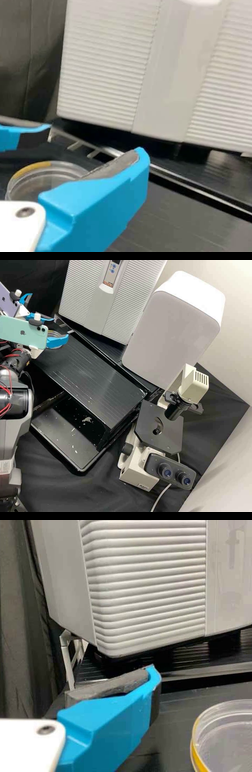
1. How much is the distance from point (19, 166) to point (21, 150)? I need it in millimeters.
Roughly 44 mm.
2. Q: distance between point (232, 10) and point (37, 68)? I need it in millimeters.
Roughly 561 mm.
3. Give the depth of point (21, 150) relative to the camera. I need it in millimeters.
Roughly 352 mm.
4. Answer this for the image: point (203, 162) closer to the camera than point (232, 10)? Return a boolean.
False
